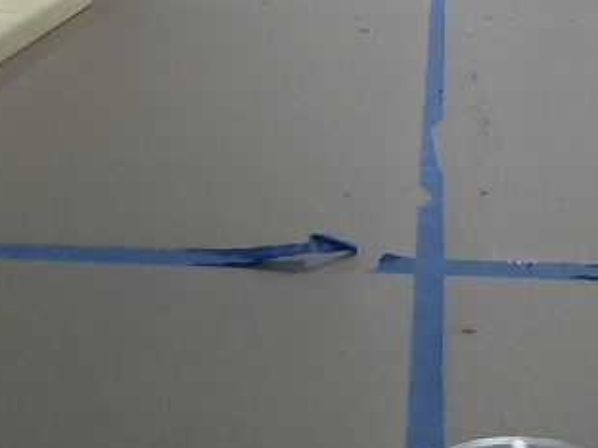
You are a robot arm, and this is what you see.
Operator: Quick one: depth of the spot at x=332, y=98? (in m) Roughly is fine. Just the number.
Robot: 0.45
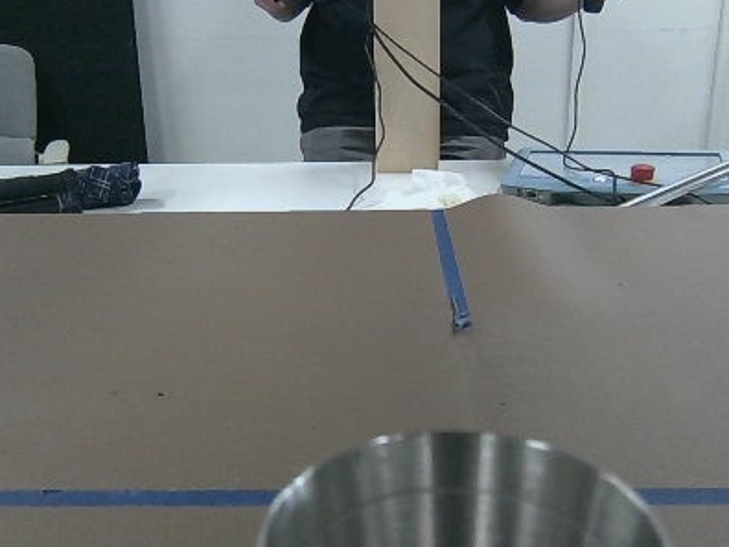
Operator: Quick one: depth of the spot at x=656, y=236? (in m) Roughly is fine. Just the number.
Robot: 0.61
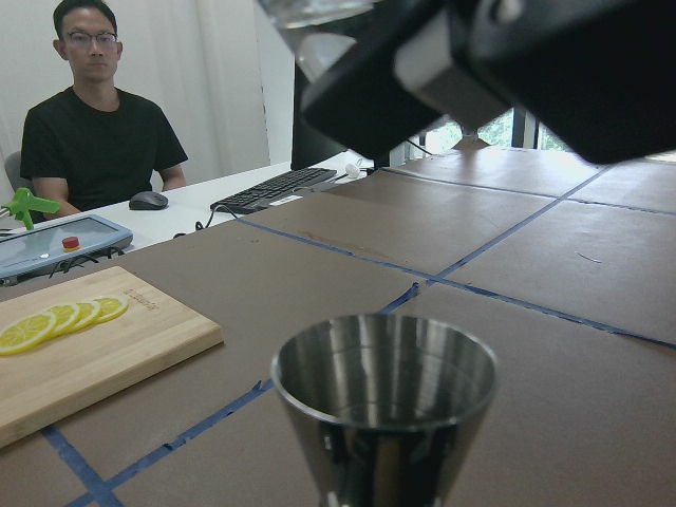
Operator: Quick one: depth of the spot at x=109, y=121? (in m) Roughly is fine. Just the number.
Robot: 1.64
